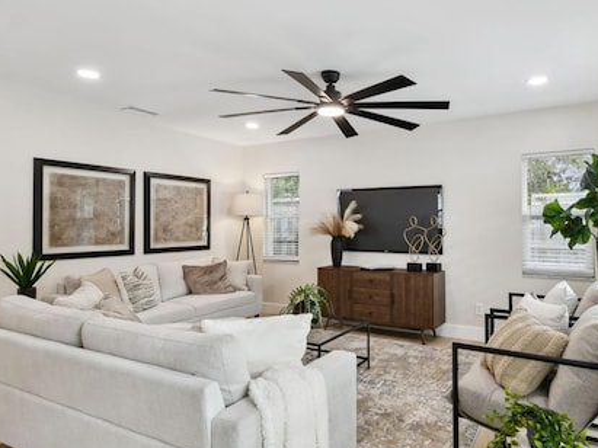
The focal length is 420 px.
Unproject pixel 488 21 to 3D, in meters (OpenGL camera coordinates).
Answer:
(1.17, 1.25, -2.44)

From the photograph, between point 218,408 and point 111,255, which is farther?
point 111,255

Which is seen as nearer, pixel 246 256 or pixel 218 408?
pixel 218 408

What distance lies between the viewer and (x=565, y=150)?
13.4 ft

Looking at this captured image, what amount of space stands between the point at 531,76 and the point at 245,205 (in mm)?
4094

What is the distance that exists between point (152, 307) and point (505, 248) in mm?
3844

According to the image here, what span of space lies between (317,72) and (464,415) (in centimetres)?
264

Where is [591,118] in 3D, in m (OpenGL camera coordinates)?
(3.01, 1.09, -3.94)

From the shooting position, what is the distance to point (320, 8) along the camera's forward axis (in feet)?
7.95

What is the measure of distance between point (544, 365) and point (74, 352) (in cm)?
227

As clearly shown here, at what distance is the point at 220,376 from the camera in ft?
5.79

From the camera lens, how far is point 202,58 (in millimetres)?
3315

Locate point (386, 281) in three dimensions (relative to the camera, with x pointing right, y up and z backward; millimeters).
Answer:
(1046, -673, -4883)

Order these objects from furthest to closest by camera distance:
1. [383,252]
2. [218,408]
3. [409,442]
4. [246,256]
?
[246,256]
[383,252]
[409,442]
[218,408]

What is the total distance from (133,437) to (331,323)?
373 centimetres

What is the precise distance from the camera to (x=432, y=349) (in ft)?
14.3

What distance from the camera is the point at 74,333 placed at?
2.32 metres

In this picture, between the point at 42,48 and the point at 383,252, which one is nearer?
the point at 42,48

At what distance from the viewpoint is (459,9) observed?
7.65 ft

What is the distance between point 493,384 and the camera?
84.0 inches

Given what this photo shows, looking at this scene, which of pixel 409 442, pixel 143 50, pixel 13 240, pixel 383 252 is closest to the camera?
pixel 409 442

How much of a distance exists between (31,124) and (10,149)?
0.30 metres

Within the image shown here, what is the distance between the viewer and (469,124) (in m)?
4.70
